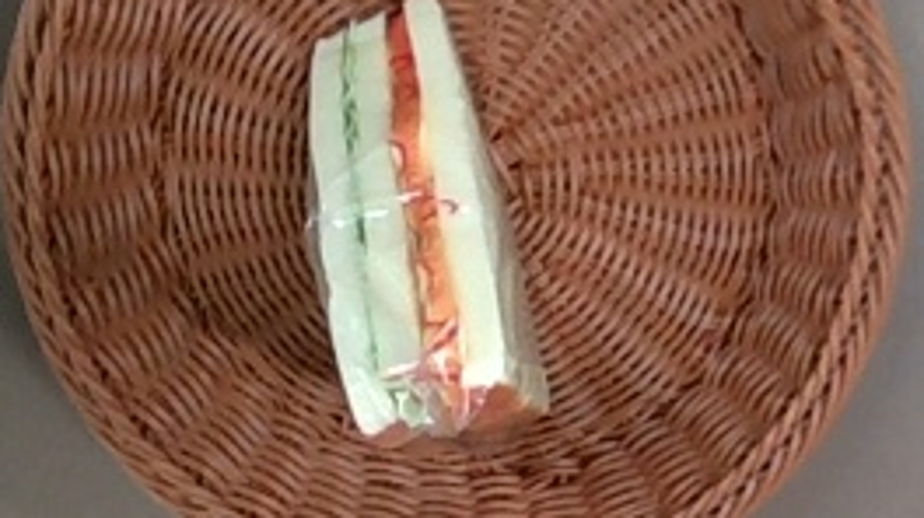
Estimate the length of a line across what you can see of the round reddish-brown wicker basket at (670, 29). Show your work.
True size: about 29.0 cm
Edges: (5, 162), (908, 162)
Size in the image = 908 - 5 = 903 px
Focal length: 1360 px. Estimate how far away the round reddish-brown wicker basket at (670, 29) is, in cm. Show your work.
Distance = focal length * true size / size in the image = 1360 * 29.0 / 903 = 43.7 cm
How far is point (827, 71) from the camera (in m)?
0.43
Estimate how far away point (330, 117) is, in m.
0.43
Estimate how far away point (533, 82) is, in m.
0.46
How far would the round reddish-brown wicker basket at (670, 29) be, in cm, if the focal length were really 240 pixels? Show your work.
Distance = focal length * true size / size in the image = 240 * 29.0 / 903 = 7.7 cm
